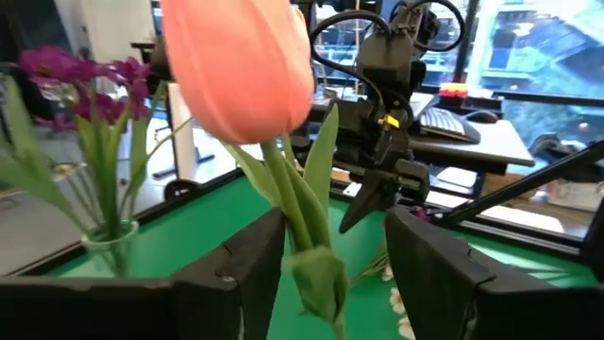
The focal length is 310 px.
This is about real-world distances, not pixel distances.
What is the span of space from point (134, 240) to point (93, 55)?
4.290m

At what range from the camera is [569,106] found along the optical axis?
9.010ft

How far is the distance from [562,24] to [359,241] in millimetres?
3219

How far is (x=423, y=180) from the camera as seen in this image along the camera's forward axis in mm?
339

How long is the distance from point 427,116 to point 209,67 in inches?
45.80

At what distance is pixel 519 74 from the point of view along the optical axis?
2804mm

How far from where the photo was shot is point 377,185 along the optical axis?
1.170 ft

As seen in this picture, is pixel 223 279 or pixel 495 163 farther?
pixel 495 163

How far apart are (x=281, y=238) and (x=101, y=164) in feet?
0.826

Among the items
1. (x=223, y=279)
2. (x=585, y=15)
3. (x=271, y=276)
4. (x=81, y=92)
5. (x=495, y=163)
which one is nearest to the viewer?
(x=223, y=279)

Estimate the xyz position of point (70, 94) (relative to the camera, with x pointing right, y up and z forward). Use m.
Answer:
(-0.201, 0.067, 0.259)

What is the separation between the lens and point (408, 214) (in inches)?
3.91

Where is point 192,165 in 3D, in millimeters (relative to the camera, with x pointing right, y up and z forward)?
(-868, 57, 2375)

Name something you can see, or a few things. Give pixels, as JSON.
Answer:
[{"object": "pink tulip", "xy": [240, 65]}]

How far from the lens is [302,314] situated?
40.6 cm

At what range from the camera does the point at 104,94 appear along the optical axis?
0.864ft

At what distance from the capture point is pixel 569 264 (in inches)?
20.35

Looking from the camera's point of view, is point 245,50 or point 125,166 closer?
point 245,50
